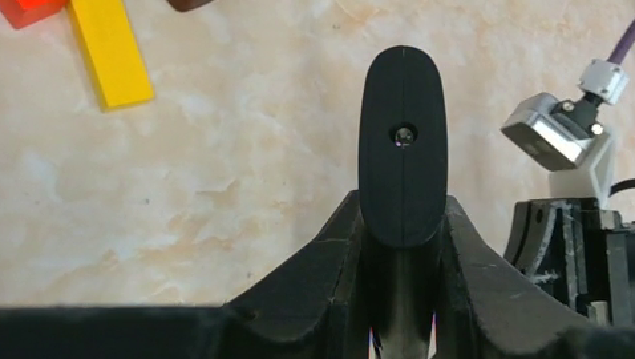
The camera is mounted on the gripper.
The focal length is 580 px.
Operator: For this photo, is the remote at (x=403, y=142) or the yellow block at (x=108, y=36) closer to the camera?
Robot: remote
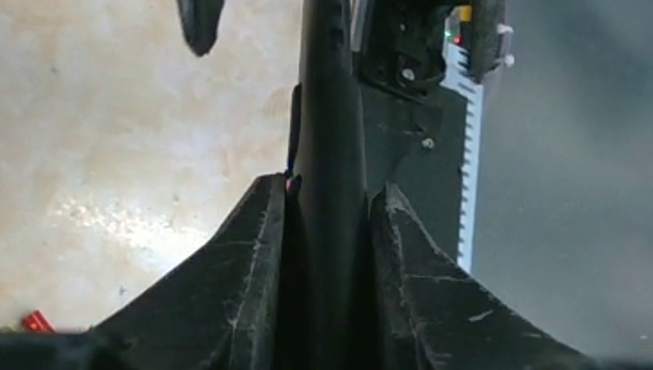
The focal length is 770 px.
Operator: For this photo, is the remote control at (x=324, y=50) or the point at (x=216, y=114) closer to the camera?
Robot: remote control at (x=324, y=50)
